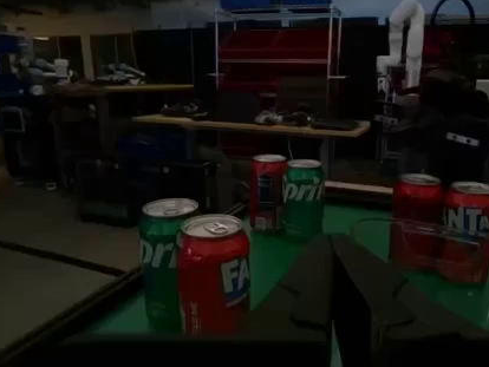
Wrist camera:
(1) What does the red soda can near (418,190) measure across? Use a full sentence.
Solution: From the image, the width of the red soda can near (418,190) is estimated at 0.056 m.
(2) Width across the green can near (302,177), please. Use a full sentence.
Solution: The width of the green can near (302,177) is 0.060 m.
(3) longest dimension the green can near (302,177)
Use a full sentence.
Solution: The maximum extent of the green can near (302,177) is roughly 0.121 m.
